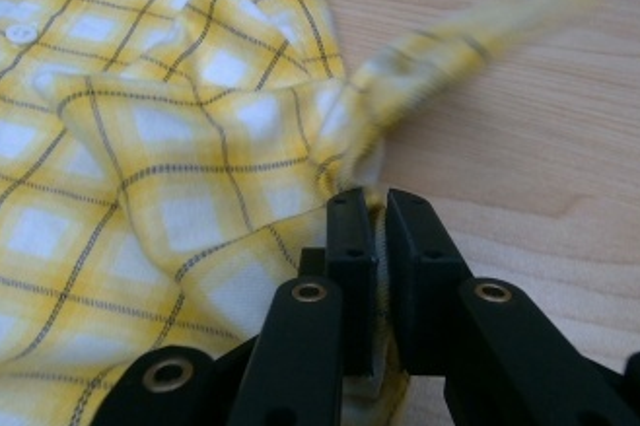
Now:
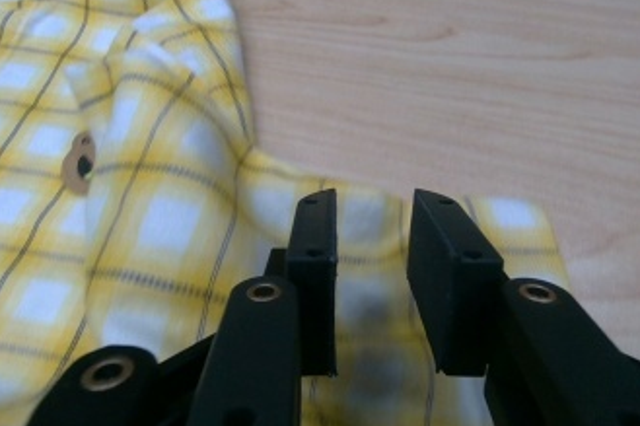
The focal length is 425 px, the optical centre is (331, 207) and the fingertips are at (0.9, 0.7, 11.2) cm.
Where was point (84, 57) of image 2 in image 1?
[163, 15]
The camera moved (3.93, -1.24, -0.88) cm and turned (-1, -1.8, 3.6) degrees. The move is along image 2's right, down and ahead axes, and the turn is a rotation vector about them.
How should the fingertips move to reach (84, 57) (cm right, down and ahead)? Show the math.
Match in image 1: (163, 15)
Lens distortion: small
With the camera's turn undone = (163, 15) rotated by (1, 1.8, -3.6) degrees = (165, 19)
Parallax in x = 165 − 84 = 81 px
Pixels from centre = 165 − 331 = -166 px
Depth = (focal length × move right − pixels from centre × move ahead) / parallax = (425 × 3.93 − (-166) × (-0.88)) / 81 = (1670.25 − 146.08) / 81 = 1524.17 / 81 = 18.8 cm
Right of the camera ≈ -11.1 cm
Down from the camera ≈ -6.7 cm
Offset = (right, down, depth) − fingertips = (-11.1, -6.7, 18.8) − (0.9, 0.7, 11.2) = (-12.0, -7.4, 7.6) cm
If I closed now, would that point be between the fingertips? no
